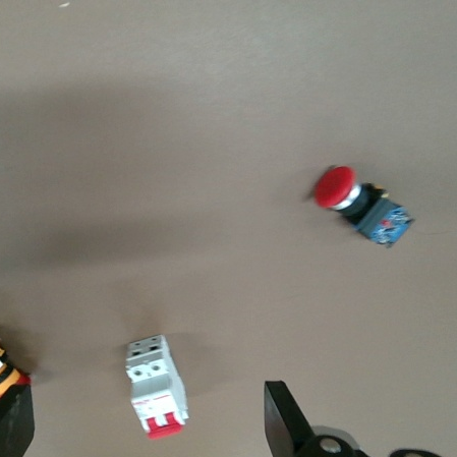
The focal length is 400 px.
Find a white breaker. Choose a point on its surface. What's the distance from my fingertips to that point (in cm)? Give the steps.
Where the fingertips would meet: at (148, 389), depth ≈ 16.4 cm
White breaker: at (159, 402), depth ≈ 34.2 cm
Ahead = object depth − fingertip depth = 34.2 − 16.4 = 17.8 cm
Right of the fingertips ≈ -0.2 cm
Down from the fingertips ≈ 7.7 cm
Total distance = √(ahead² + right² + down²) = √(17.8² + (-0.2)² + 7.7²) = 19.4 cm
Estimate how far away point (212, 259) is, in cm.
36.5
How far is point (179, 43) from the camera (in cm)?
29.5
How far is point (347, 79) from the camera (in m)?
0.31
